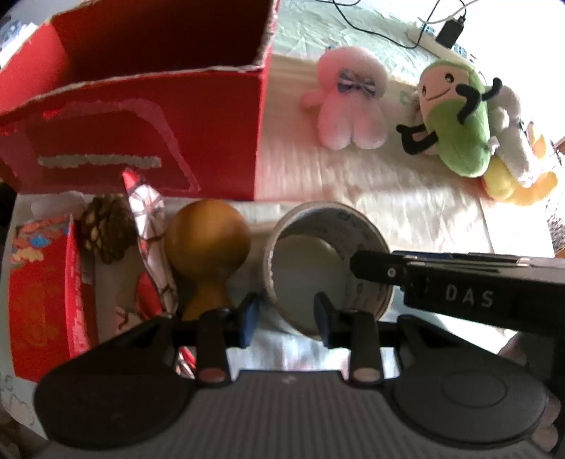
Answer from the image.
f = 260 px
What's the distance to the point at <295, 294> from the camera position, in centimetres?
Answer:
Around 19.8 centimetres
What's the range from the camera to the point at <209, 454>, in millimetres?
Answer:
Around 34 millimetres
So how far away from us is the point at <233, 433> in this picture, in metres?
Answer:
Around 0.040 metres
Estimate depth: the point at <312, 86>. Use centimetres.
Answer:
Around 28.1 centimetres
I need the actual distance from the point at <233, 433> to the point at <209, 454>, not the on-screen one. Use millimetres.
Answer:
Around 7 millimetres
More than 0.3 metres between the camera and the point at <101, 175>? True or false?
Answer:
False
